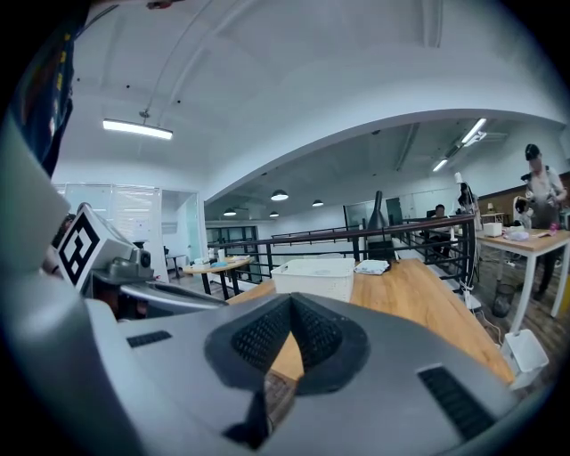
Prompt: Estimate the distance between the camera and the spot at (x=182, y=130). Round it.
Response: 2.1 metres, roughly.

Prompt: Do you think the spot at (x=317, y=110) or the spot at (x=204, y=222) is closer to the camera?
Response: It looks like the spot at (x=317, y=110) is nearer.

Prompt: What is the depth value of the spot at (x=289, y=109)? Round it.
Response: 1.7 metres, roughly.

